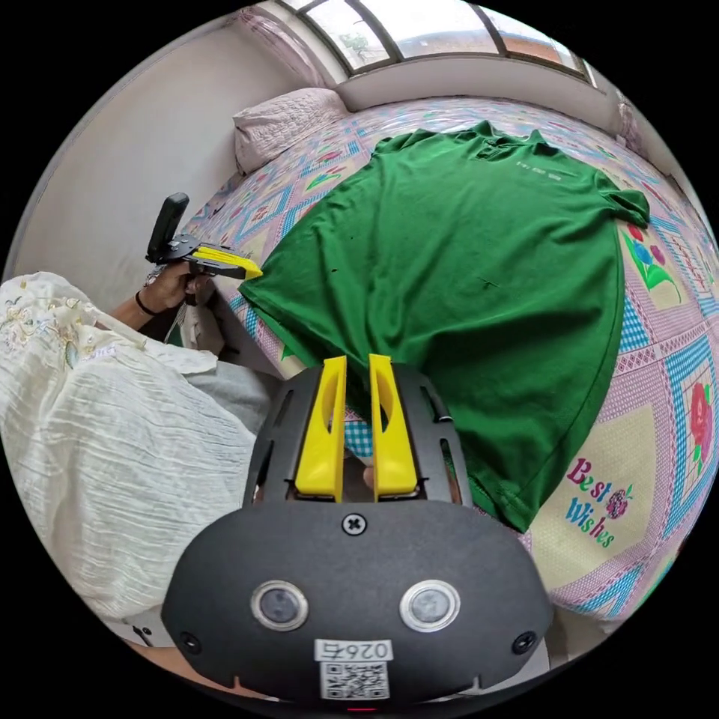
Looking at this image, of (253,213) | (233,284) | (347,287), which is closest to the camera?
(347,287)

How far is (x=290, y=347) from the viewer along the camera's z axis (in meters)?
0.327

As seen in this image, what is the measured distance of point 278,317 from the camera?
360mm

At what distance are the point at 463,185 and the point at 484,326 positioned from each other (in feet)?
1.034

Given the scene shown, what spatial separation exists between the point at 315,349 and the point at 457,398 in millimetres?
206

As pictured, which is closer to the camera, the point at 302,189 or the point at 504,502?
the point at 504,502

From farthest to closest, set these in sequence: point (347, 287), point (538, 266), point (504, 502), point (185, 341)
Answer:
point (185, 341), point (347, 287), point (538, 266), point (504, 502)

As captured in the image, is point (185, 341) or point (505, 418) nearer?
point (505, 418)

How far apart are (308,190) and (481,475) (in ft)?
2.824

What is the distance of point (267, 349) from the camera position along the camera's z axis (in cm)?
36.6

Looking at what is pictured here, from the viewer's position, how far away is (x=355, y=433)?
24.7 centimetres

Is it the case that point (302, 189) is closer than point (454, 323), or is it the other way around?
point (454, 323)

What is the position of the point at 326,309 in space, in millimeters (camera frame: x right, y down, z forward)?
(-56, -84, 319)

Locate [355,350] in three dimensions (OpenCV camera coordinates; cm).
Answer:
(-0.9, -1.8, 27.2)

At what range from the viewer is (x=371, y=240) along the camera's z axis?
33.3 centimetres

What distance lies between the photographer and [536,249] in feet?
0.675

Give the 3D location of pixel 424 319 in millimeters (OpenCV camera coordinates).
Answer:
(77, -55, 252)

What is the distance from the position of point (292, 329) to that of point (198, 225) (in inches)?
104.05

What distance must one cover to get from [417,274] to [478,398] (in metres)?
0.184

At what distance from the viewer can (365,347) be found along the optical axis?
10.65 inches

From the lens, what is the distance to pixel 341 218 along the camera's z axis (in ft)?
1.292

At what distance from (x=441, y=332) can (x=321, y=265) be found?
0.251 metres

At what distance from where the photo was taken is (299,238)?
42.4cm
